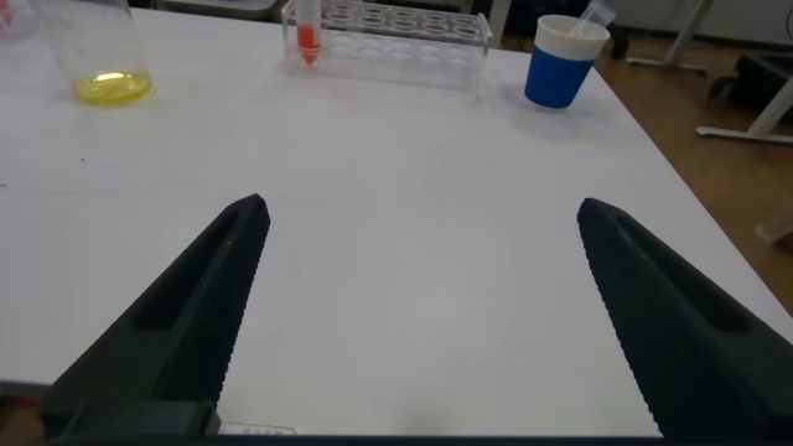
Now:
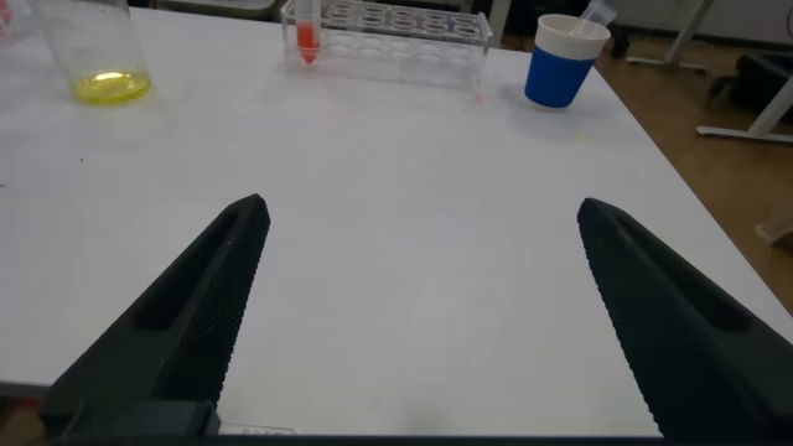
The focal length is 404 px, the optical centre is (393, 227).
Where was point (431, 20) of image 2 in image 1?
[431, 21]
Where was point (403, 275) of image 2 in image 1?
[403, 275]
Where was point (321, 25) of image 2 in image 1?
[322, 25]
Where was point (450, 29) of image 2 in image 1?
[450, 29]
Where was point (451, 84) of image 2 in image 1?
[451, 85]
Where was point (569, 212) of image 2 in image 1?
[569, 212]
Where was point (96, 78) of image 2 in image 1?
[97, 79]
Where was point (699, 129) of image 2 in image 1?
[699, 130]
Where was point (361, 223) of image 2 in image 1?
[361, 223]
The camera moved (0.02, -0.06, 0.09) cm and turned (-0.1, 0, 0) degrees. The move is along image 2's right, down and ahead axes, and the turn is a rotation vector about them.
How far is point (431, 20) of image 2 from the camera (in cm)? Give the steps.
Match in image 1: (431, 21)
Lens distortion: small
With the camera's turn undone = (431, 21) rotated by (0.1, 0, 0) degrees = (431, 20)
Disparity in x = 431 - 431 = 0 px, too small to triangulate
Depth ≈ 49.5 cm
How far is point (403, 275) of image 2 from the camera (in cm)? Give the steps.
Match in image 1: (403, 275)
Lens distortion: small
With the camera's turn undone = (403, 275) rotated by (0.1, 0, 0) degrees = (403, 274)
Disparity in y = 274 - 275 = -1 px, too small to triangulate
Depth ≈ 28.9 cm
